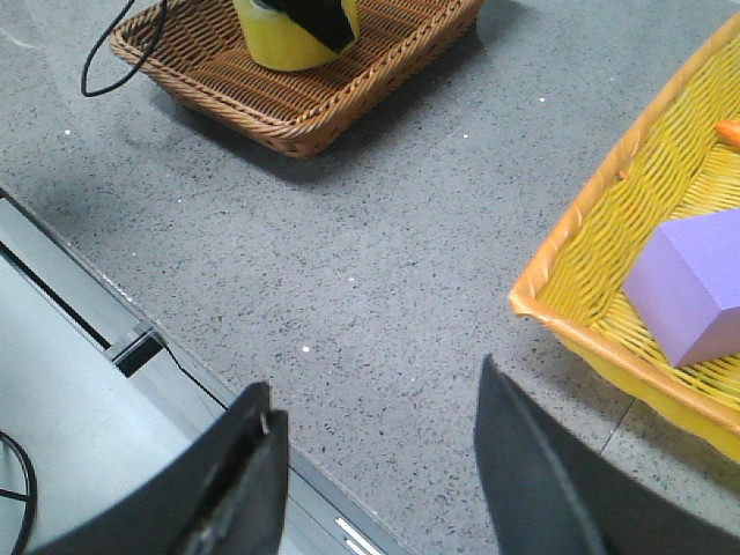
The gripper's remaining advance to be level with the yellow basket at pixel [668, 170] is 0.31 m.
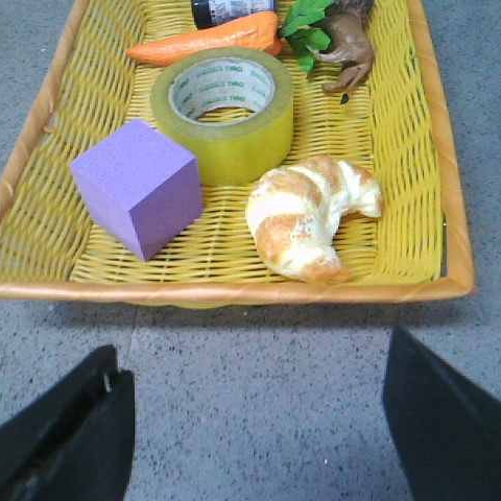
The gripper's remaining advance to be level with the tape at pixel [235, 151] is 0.27 m.
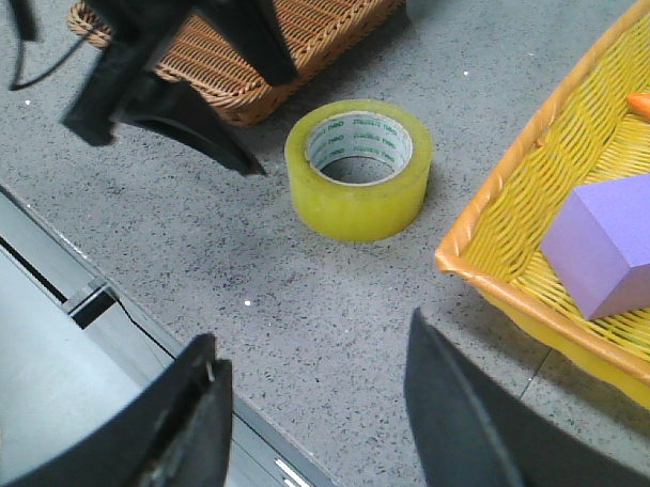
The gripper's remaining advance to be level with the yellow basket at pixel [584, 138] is 0.32 m.
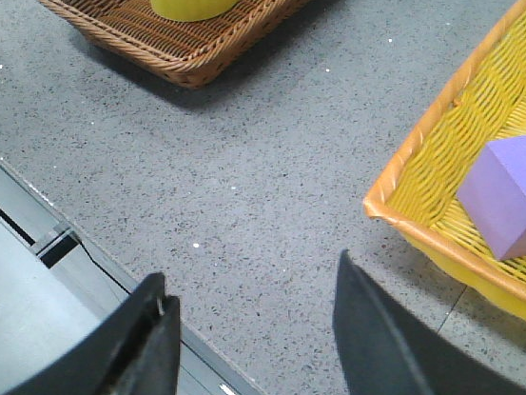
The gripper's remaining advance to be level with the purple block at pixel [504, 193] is 0.19 m.
